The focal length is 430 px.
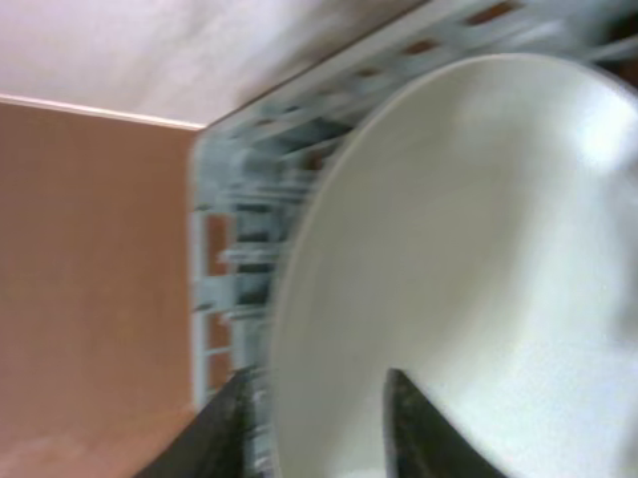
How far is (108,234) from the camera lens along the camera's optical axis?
577mm

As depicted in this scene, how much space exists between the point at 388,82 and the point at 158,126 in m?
0.461

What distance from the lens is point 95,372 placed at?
55.8 cm

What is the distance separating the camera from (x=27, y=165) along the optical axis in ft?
1.726

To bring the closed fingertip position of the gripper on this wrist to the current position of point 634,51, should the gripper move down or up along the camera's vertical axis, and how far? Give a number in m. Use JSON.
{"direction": "up", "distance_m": 0.118}

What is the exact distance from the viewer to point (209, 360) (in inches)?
16.68

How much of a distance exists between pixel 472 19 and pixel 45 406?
603 millimetres

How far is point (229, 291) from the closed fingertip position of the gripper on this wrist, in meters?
0.352

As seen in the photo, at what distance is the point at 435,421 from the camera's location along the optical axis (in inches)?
2.70

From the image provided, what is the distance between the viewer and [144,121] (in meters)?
0.608

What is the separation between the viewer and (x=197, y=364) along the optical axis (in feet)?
1.378

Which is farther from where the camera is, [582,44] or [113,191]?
[113,191]

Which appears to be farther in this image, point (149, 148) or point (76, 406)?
point (149, 148)

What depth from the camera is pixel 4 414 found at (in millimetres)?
500

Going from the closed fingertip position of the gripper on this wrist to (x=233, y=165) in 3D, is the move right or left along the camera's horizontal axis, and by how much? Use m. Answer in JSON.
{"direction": "left", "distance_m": 0.085}

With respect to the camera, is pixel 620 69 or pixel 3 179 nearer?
pixel 620 69

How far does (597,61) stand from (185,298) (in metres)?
0.567

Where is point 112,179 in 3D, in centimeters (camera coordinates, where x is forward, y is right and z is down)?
(58.3, -27.9, -8.0)

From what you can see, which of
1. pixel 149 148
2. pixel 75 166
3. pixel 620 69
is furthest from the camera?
pixel 149 148

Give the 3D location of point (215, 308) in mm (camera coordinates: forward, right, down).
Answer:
(429, -102, 69)

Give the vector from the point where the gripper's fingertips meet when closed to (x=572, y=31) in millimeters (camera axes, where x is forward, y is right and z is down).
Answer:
(100, 116, -129)

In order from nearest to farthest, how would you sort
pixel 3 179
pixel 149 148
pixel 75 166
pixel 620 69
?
pixel 620 69
pixel 3 179
pixel 75 166
pixel 149 148

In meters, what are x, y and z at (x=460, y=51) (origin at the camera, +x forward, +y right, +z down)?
(0.221, 0.073, -0.097)

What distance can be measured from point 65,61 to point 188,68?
11.6cm

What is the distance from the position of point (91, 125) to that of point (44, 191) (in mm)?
106

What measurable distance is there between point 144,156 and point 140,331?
245mm

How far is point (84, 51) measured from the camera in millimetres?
399
